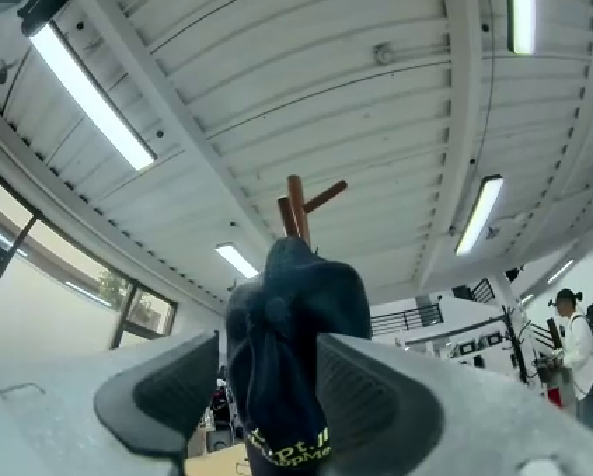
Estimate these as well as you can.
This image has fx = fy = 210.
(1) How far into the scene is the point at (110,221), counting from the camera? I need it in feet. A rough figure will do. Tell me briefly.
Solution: 7 feet from the camera.
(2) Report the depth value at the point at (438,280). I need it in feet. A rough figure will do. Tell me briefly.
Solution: Around 11 feet.
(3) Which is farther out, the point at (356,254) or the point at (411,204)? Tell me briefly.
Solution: The point at (356,254), by depth.
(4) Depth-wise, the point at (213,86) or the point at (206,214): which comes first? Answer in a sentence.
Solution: It's the point at (213,86).
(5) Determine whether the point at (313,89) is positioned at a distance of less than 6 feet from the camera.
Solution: yes
